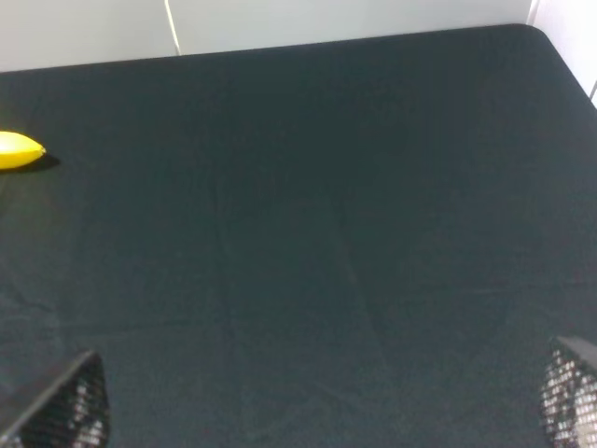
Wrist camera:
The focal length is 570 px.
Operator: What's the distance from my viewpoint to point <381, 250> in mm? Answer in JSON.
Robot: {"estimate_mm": 459}
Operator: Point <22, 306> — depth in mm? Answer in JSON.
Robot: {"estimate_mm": 439}
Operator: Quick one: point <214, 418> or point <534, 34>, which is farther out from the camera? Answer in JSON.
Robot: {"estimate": "point <534, 34>"}
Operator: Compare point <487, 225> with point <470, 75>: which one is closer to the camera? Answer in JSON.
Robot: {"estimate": "point <487, 225>"}
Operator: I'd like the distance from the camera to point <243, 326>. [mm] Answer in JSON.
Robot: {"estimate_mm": 420}
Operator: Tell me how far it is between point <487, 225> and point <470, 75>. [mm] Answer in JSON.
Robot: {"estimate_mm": 216}
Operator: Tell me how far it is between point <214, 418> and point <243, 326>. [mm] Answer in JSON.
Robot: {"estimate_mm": 70}
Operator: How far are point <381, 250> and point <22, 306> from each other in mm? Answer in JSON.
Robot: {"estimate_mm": 281}
